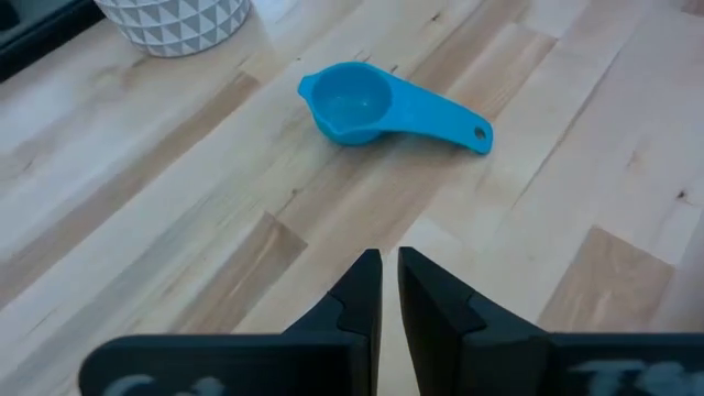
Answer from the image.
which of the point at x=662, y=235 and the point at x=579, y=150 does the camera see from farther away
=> the point at x=579, y=150
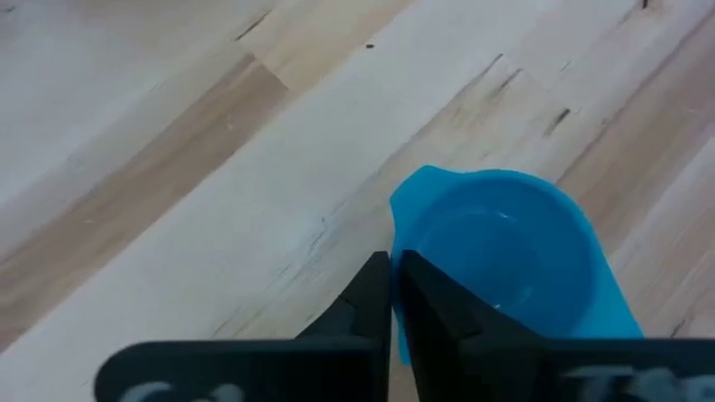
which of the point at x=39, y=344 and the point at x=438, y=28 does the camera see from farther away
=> the point at x=438, y=28
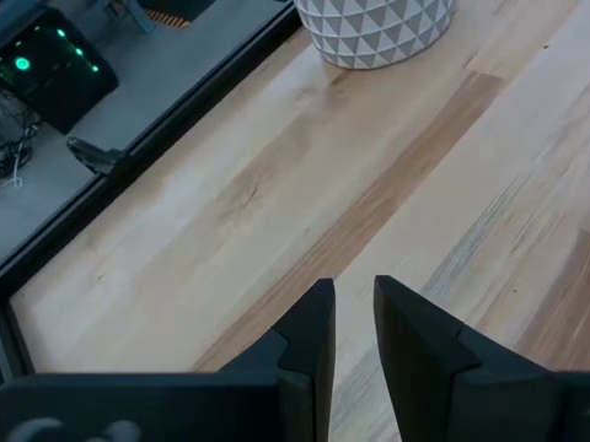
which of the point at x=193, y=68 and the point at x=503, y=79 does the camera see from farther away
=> the point at x=193, y=68
